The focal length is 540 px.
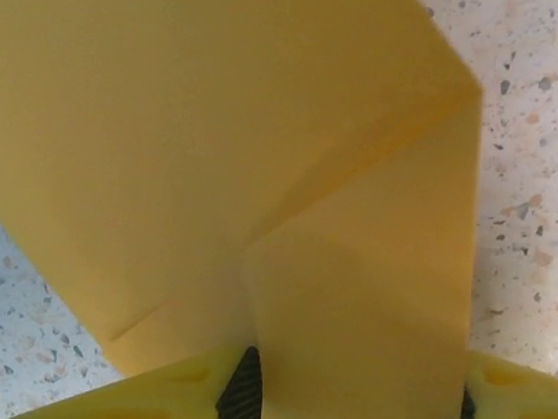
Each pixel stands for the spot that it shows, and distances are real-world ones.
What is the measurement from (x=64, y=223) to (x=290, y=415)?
5.7 centimetres

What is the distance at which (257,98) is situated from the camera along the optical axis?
0.302ft

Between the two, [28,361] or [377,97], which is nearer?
[377,97]

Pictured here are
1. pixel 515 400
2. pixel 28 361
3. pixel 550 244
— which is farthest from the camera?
pixel 28 361

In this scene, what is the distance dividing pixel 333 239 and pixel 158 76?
0.042m

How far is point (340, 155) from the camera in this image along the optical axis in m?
0.090

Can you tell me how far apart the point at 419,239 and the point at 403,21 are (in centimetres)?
3.6

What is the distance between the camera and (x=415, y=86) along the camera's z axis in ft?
0.282

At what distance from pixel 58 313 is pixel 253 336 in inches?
2.00

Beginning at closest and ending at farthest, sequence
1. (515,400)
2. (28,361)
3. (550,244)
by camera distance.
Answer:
(515,400) → (550,244) → (28,361)

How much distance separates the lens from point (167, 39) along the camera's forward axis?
0.306 feet

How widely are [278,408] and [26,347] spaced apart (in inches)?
2.63

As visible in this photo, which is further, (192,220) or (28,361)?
(28,361)

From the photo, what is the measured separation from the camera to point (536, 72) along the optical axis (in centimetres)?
8.4

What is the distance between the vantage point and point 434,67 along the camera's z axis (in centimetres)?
8.6

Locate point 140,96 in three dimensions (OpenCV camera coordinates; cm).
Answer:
(-2.4, -2.0, 9.7)

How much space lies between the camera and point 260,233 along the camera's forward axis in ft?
0.318

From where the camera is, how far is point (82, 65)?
0.325ft

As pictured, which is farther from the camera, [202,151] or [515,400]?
[202,151]

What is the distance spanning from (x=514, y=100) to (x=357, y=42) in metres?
0.029

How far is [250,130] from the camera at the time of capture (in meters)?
0.094

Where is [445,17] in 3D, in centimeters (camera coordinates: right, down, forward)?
(2.8, -3.2, 8.7)

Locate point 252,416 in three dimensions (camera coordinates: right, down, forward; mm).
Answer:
(-4, 36, 97)
